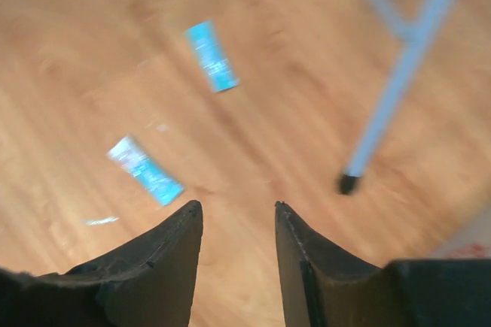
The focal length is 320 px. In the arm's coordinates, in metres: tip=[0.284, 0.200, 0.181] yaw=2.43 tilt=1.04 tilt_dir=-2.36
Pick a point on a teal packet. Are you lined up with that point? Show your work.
Teal packet: at (126, 153)
Spot straight below the gripper: (223, 216)
Offset right in the image ≈ -0.093 m
Offset up in the image ≈ 0.059 m
Image right, in the arm's axes = (cos(yaw), sin(yaw)) = (cos(2.43), sin(2.43)) = (-0.757, 0.653)
Image up, in the arm's axes = (-sin(yaw), cos(yaw)) = (-0.653, -0.757)
Move = offset right · image right + offset up · image up = -0.093 · (-0.757, 0.653) + 0.059 · (-0.653, -0.757) = (0.032, -0.105) m
Goal = tip + move = (0.284, 0.200) + (0.032, -0.105) = (0.316, 0.095) m
Distance to move = √(0.032² + (-0.105)²) = 0.110 m
Lined up (within 0.02 m)? 0.110 ≥ 0.02, so no
